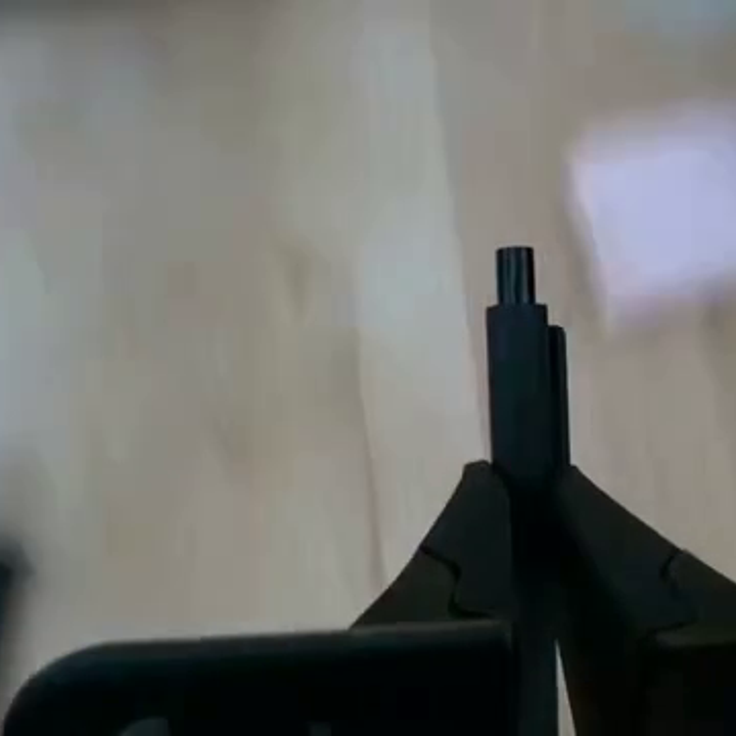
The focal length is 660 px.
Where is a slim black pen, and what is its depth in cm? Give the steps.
Position in the image: (520, 389)
Endpoints: (522, 247), (531, 486)
Apparent size = √((531 − 522)² + (486 − 247)²) = 239 px
Physical size ≈ 3.7 cm
Depth = focal length × physical size / apparent size = 660 × 3.7 / 239 = 10.2 cm
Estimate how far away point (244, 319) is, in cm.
27.7
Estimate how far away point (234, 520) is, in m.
0.249
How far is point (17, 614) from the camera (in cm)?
24.8
